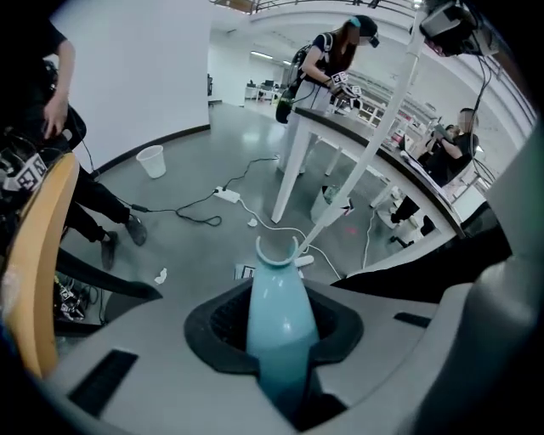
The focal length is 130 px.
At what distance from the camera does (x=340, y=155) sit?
7.157ft

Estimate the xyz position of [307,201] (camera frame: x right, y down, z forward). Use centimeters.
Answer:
(33.5, -13.7, 119.1)

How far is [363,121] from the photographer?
414.9 cm

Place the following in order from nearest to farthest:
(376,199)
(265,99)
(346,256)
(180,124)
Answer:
(346,256)
(376,199)
(180,124)
(265,99)

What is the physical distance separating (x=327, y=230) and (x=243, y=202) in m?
0.74

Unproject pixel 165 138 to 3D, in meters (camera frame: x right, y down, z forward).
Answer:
(-1.636, -1.188, 1.450)

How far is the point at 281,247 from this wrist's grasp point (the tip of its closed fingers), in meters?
0.78

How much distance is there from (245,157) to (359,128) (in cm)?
128.9

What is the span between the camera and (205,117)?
1.74 metres

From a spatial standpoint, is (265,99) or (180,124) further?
(265,99)

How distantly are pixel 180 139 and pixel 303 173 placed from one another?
6.321ft

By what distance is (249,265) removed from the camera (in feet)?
2.48

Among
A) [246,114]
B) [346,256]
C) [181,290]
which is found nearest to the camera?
[181,290]

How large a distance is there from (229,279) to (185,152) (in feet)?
5.30

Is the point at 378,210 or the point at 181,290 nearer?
the point at 181,290

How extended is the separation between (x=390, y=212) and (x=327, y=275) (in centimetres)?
143.1

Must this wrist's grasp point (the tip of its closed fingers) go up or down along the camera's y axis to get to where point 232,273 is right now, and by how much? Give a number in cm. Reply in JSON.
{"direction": "down", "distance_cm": 28.6}

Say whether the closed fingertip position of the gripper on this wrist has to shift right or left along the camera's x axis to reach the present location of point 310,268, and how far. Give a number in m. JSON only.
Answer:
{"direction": "right", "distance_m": 0.252}

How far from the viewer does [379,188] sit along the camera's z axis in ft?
5.79

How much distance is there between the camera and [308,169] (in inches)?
61.60

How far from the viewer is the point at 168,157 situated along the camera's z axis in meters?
1.26

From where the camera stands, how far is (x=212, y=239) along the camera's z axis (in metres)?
0.81

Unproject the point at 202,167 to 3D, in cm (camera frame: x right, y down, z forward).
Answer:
(-74.1, -51.8, 122.8)

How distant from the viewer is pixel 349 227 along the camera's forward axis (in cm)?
109.6

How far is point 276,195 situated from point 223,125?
2.08 meters

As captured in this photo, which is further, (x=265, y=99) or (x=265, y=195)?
(x=265, y=99)

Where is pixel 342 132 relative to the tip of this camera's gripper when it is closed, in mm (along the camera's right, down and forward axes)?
(224, -332, 239)
